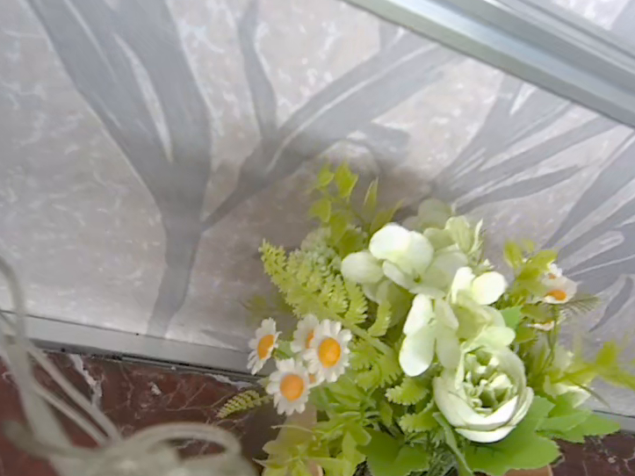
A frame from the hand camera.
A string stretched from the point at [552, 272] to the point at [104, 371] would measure 38.8 centimetres.
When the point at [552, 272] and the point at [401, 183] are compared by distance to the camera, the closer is the point at [552, 272].
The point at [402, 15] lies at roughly 32.6 centimetres from the camera.
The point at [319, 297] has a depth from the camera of 26.8 centimetres.
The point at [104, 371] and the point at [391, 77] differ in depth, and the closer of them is the point at [391, 77].
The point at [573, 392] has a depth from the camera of 31.6 centimetres.
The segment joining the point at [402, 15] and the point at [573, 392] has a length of 21.0 centimetres.
